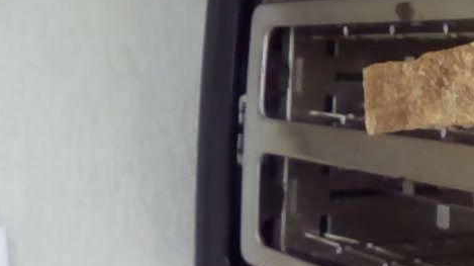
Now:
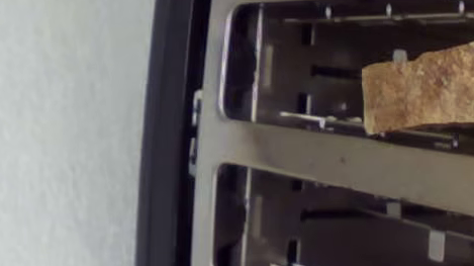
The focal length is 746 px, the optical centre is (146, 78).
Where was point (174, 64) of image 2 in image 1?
[222, 74]
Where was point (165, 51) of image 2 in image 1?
[214, 64]
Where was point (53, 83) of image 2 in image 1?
[121, 91]
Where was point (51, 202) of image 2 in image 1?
[123, 190]
